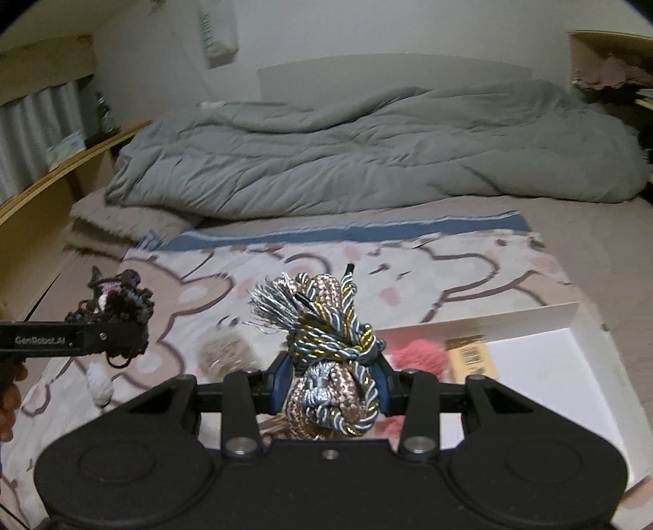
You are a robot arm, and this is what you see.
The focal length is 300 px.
Between the white box at (571, 367) and the spot at pixel (482, 85), the one closer to the camera is the white box at (571, 367).
Seen from the camera, the spot at pixel (389, 398) lies at a depth of 3.7 inches.
The image puts the spot at pixel (358, 299) at a depth of 18.9 inches.
Relative to the camera, the spot at pixel (577, 263) sits at a depth of 18.6 inches.
The vector from the spot at pixel (236, 216) to the spot at pixel (577, 263) has a length of 32.7 inches.
